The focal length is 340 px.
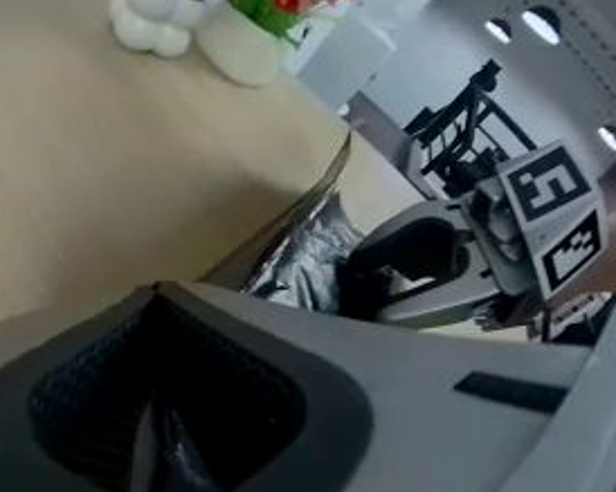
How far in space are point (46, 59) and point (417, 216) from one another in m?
0.372

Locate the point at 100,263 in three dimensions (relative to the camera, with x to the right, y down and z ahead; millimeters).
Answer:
(-117, 18, 180)

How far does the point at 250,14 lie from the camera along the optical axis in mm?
348

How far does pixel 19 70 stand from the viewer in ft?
0.588

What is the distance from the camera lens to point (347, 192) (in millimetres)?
424

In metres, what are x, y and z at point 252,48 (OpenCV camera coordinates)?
(-0.053, -0.237, 0.370)

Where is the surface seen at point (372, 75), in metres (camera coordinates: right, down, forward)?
(0.324, -0.714, 1.444)

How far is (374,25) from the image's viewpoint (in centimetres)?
133.2

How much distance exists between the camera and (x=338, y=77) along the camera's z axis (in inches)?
57.86

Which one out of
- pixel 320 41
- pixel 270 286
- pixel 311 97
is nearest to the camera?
pixel 270 286

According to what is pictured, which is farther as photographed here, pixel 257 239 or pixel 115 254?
pixel 257 239

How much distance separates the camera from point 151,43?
292 millimetres

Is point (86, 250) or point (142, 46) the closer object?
point (86, 250)

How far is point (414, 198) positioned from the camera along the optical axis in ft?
1.800

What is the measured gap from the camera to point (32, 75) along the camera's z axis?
7.42 inches

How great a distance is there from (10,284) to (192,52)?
362 millimetres

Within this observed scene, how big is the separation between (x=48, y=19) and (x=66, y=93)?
13.1 cm

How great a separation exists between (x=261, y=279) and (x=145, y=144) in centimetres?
14.0

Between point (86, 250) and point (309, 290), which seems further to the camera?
point (309, 290)

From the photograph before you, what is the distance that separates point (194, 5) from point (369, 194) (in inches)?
12.35

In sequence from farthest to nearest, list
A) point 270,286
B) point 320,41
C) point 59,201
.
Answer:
1. point 320,41
2. point 270,286
3. point 59,201

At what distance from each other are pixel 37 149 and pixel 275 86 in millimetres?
369

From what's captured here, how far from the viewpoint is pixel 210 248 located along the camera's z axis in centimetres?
24.5
